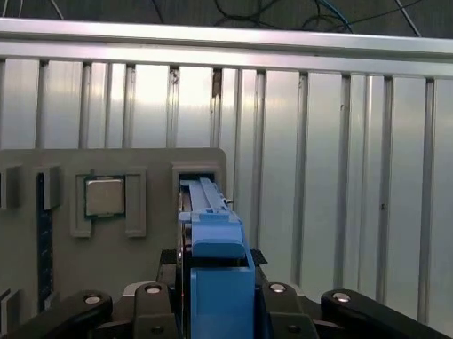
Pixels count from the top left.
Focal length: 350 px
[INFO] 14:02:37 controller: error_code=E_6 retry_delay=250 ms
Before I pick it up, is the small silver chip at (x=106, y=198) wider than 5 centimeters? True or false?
false
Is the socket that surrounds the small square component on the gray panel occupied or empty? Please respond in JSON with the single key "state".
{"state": "occupied"}
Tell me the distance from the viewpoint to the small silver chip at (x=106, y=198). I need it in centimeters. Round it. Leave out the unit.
30
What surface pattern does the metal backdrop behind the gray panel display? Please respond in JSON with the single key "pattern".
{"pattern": "vertical ridges and grooves"}
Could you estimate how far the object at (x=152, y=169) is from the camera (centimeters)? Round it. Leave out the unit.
31
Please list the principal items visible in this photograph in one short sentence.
The photograph shows a gray panel holding a small silver square component, a blue part, black gripper parts with screws, a ridged metal backdrop and some cables.
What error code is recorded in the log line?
The error code is E_6.
